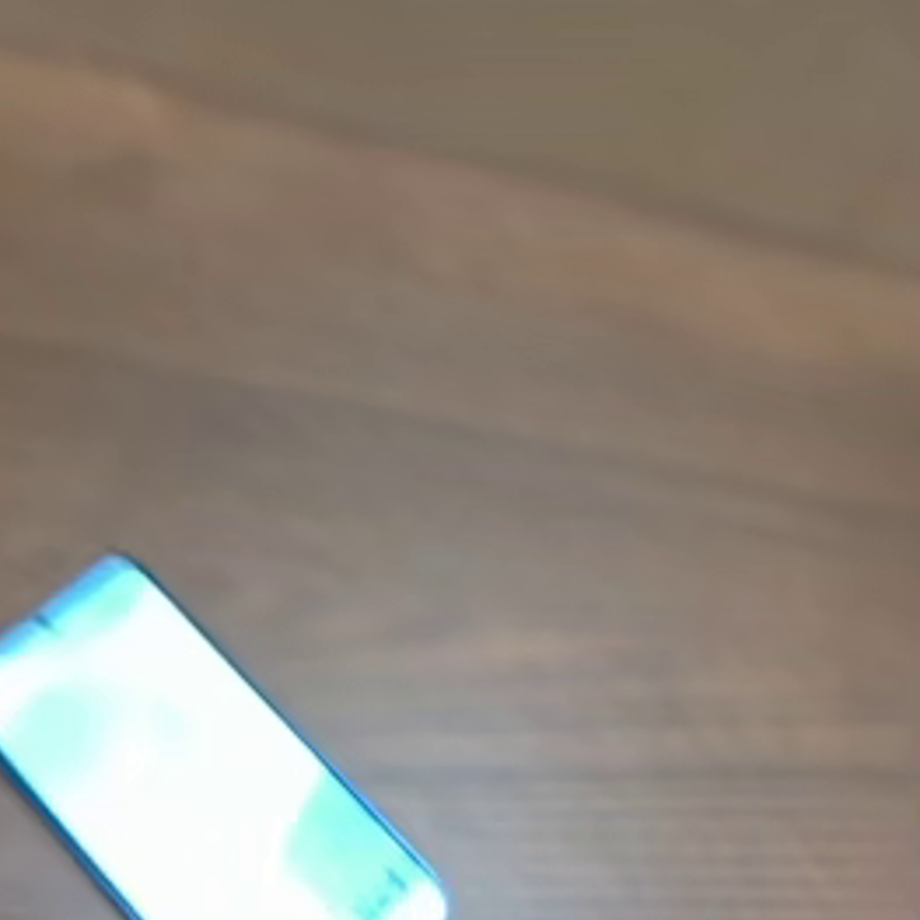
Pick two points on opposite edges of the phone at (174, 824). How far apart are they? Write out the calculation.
Real size ≈ 7.2 cm
Opposite edges: (109, 888), (283, 720)
Apparent size = √((283 - 109)² + (888 - 720)²) = 242 px
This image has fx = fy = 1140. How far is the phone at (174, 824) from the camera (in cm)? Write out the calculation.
Distance from the camera = focal length · real size / apparent size = 1140 · 7.2 / 242 = 33.9 cm
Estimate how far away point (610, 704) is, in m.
0.423
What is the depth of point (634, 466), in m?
0.494
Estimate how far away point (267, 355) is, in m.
0.480
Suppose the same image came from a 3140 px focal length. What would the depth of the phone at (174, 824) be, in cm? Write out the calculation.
Distance from the camera = focal length · real size / apparent size = 3140 · 7.2 / 242 = 93.4 cm
